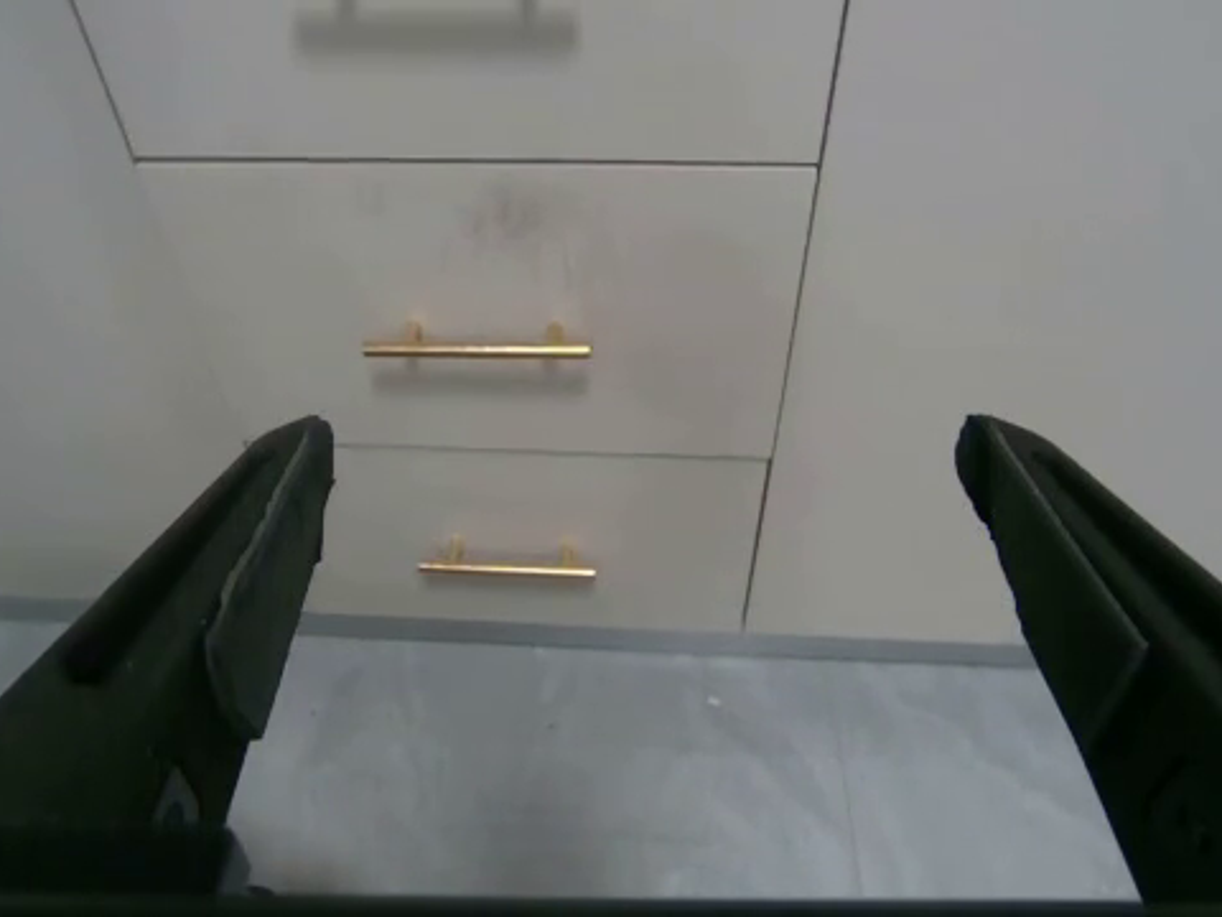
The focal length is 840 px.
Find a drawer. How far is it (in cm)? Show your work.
Position in the image: (635, 253)
Opposite edges: (202, 303), (793, 313)
Size in pixels = sqrt((793 - 202)^2 + (313 - 303)^2) = 591 px
Actual size ≈ 37.6 cm
Distance = focal length * actual size / size in pixels = 840 * 37.6 / 591 = 53.4 cm
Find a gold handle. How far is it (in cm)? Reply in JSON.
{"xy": [408, 347], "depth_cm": 53.1}
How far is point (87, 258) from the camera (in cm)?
53.0
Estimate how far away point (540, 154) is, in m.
0.458
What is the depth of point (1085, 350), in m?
0.524
